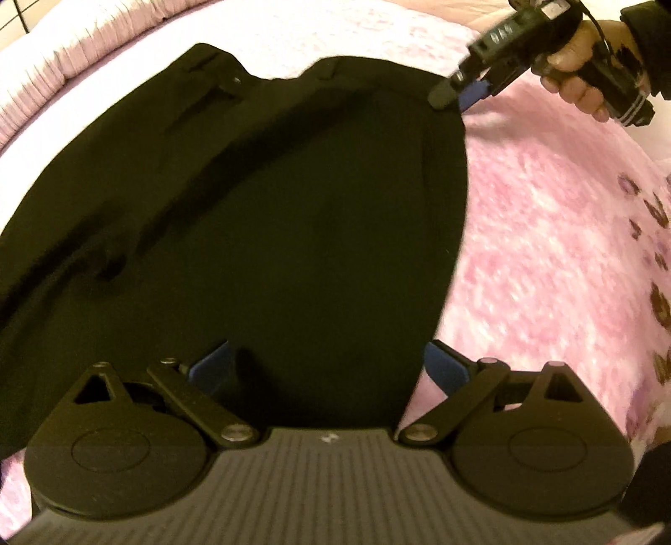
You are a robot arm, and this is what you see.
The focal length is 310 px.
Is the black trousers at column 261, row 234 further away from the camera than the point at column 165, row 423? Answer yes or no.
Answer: Yes
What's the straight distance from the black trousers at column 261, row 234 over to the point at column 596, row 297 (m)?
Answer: I'd say 0.275 m.
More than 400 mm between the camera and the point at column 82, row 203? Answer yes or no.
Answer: No
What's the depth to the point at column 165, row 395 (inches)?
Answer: 2.9 in or so.
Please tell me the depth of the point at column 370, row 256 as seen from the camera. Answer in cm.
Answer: It's about 20.2 cm away.
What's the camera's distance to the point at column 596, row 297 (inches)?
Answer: 7.8 in or so.
